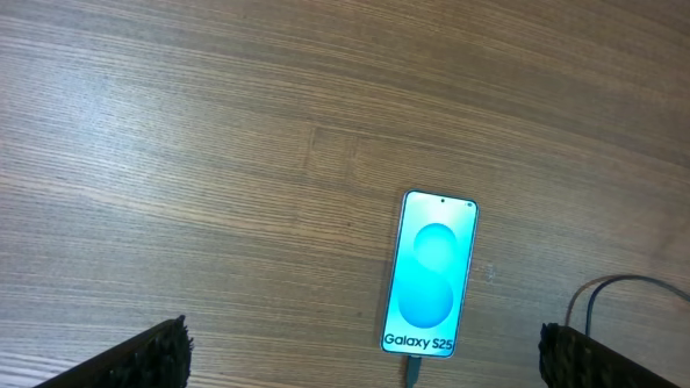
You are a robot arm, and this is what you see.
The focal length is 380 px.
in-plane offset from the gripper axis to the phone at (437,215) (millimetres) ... right: 58, down: 81
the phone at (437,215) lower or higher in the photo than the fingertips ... higher
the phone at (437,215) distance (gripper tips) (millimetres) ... 251
